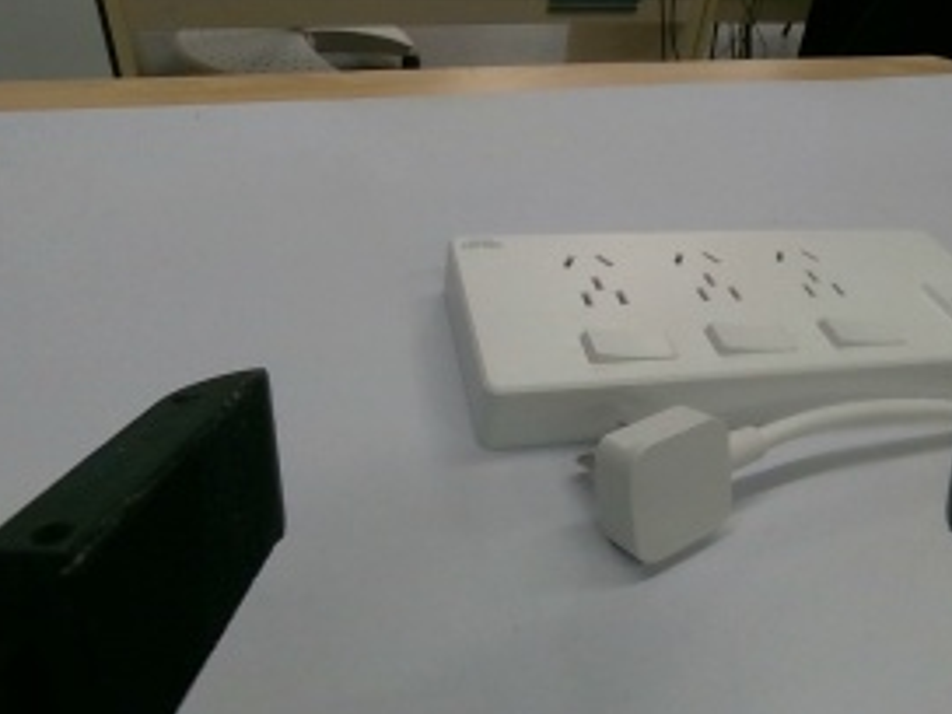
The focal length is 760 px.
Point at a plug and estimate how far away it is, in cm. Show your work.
Location: (663, 460)
Endpoints: (656, 413), (672, 555)
Size in pixels = √((672 - 656)² + (555 - 413)²) = 143 px
Real size ≈ 3.9 cm
Distance = focal length · real size / size in pixels = 760 · 3.9 / 143 = 20.7 cm
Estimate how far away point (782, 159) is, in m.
0.44
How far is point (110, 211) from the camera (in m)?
0.31
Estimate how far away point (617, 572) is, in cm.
20.8
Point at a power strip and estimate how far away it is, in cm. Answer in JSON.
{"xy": [750, 327], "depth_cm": 25.9}
